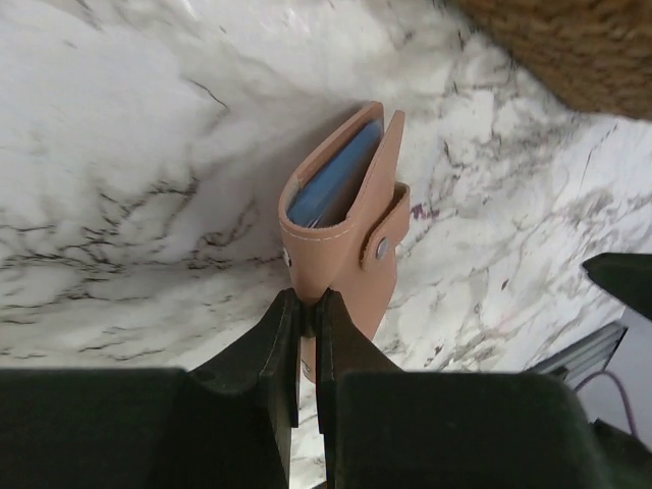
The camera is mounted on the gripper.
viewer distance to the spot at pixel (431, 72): 18 centimetres.
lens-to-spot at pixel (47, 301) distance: 13 centimetres.
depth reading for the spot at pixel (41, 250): 12 centimetres.
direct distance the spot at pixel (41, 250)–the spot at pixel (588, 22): 20 centimetres.
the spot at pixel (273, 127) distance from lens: 15 centimetres.
